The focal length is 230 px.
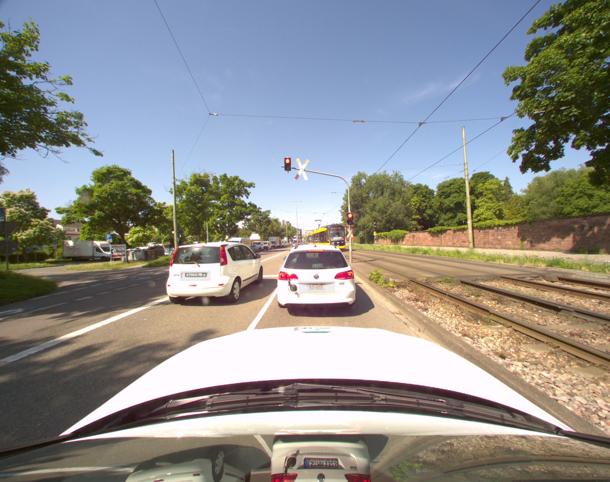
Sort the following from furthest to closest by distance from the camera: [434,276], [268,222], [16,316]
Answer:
[268,222] > [434,276] > [16,316]

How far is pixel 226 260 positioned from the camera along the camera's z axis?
5618 millimetres

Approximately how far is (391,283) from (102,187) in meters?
25.9

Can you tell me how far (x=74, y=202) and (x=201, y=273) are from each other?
75.9 ft

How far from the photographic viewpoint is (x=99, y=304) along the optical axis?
620 cm

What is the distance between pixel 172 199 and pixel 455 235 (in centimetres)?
2942

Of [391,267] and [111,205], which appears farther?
[111,205]

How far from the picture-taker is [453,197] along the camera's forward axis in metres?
74.7

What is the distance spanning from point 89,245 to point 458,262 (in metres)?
46.3

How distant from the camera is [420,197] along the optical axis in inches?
2933

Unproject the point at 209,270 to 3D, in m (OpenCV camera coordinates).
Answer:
(-2.37, 0.73, 5.43)

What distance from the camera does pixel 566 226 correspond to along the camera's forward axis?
13096 millimetres

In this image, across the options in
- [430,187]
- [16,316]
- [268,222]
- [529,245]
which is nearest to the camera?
[16,316]

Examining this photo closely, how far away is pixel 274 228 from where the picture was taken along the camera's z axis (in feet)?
212

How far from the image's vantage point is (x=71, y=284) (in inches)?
441

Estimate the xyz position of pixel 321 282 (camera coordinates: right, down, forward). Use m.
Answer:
(0.24, 0.84, 4.56)

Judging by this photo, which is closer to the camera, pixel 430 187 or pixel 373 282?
pixel 373 282

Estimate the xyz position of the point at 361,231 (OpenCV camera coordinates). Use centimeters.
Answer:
(1473, -236, 6476)

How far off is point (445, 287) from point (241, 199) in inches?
1467

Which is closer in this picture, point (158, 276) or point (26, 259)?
point (158, 276)

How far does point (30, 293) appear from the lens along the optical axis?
8100 mm

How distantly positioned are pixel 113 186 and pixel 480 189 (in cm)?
8805

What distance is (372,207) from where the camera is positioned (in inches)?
2094
